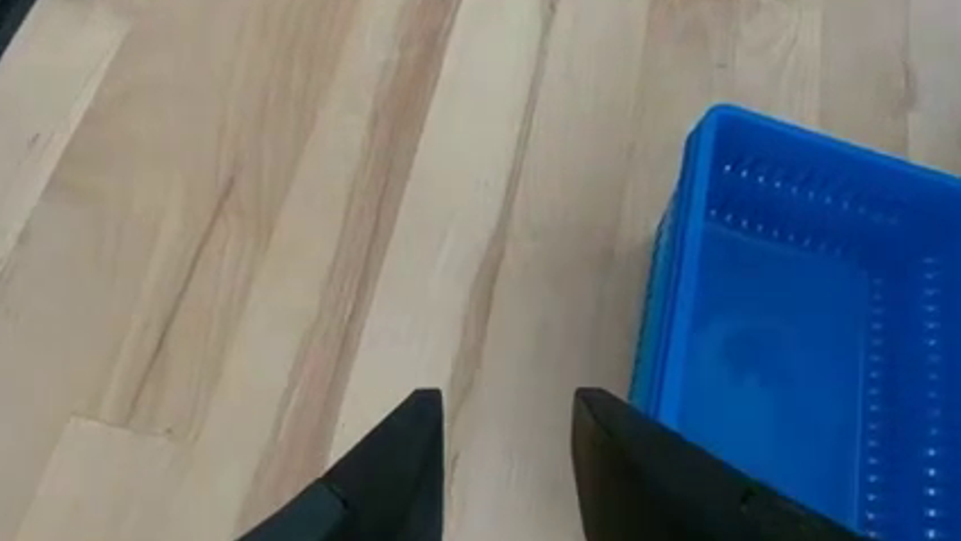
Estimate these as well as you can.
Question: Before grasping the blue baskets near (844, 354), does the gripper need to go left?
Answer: no

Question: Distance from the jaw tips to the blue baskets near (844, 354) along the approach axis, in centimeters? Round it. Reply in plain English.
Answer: The gripper's remaining advance to be level with the blue baskets near (844, 354) is 18 cm.

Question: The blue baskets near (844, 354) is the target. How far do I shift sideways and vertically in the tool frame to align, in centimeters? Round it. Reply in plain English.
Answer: Aligning the claw with the blue baskets near (844, 354) in the tool frame takes 16 cm right and 8 cm down.

